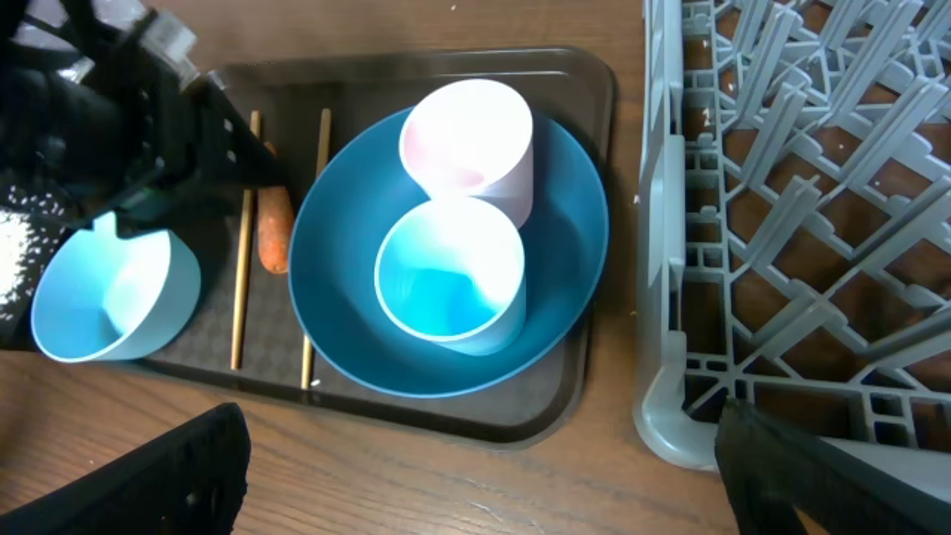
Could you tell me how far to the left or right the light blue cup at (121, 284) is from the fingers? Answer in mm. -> For the light blue cup at (121, 284): 292 millimeters left.
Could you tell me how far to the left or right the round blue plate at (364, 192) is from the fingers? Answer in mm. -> For the round blue plate at (364, 192): 78 millimeters left.
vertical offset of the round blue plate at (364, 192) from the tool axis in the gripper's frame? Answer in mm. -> The up/down offset of the round blue plate at (364, 192) from the tool axis, in the gripper's own frame, is 25 millimeters down.
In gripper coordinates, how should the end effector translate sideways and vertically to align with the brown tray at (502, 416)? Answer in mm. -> The in-plane displacement from the gripper axis to the brown tray at (502, 416) amounts to 18 millimeters right and 129 millimeters down.
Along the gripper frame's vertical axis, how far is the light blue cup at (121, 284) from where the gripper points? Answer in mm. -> For the arm to point straight at the light blue cup at (121, 284), its up/down shift in the tool frame is 108 millimeters down.
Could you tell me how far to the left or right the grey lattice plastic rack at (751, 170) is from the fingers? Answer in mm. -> For the grey lattice plastic rack at (751, 170): 162 millimeters right.
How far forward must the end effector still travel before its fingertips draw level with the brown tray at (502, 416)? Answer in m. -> The brown tray at (502, 416): 0.151 meters.
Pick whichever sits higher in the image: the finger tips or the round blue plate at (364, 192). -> The round blue plate at (364, 192) is higher in the image.
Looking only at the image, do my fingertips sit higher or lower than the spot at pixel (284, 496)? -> The fingertips are higher in the image.
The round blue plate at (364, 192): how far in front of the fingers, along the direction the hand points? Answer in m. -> Estimated 0.264 meters.
